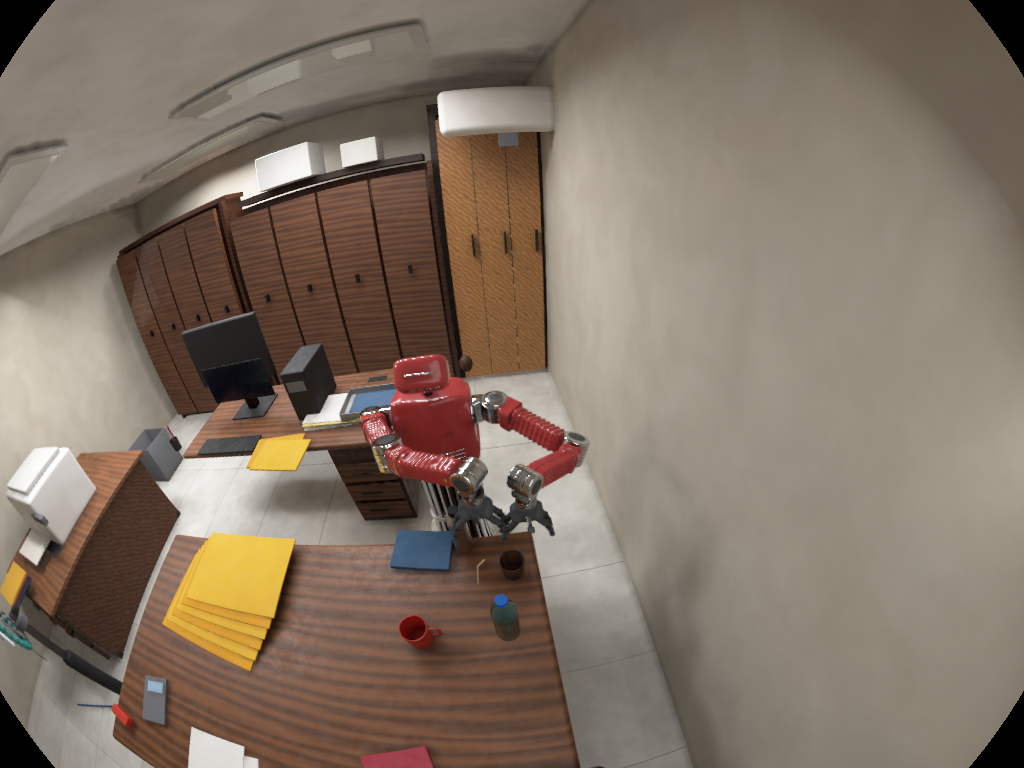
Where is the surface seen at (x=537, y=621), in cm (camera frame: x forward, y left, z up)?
(103.7, -8.7, -80.6)

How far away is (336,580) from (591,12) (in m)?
2.831

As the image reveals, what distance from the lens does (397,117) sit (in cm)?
282.2

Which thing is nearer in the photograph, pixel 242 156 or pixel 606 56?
pixel 606 56

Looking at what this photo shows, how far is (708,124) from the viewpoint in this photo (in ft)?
2.349

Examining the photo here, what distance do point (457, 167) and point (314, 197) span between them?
1.243 meters

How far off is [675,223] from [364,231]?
8.335 feet

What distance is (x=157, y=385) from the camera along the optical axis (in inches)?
125.09

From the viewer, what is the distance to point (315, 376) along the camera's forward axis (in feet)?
6.700

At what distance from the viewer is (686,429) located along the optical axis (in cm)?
117.7

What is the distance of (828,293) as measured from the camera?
1.657 feet

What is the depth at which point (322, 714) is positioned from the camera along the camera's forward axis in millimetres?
699

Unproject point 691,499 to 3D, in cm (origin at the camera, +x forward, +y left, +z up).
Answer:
(115.8, -65.6, -42.2)

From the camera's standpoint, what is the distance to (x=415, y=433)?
132.2cm

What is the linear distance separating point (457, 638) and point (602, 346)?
5.367ft

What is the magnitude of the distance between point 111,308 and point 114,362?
0.664 metres

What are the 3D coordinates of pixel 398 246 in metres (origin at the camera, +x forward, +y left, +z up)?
(2.797, 0.962, 1.166)

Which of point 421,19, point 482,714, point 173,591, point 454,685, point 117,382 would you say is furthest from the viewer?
point 117,382

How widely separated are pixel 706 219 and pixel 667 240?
25.0 centimetres

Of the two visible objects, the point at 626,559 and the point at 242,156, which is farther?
the point at 242,156

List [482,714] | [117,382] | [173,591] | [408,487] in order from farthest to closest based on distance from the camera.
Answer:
[117,382], [408,487], [173,591], [482,714]

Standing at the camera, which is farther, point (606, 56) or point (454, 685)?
point (606, 56)

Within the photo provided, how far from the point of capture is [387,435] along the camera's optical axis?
1053 mm
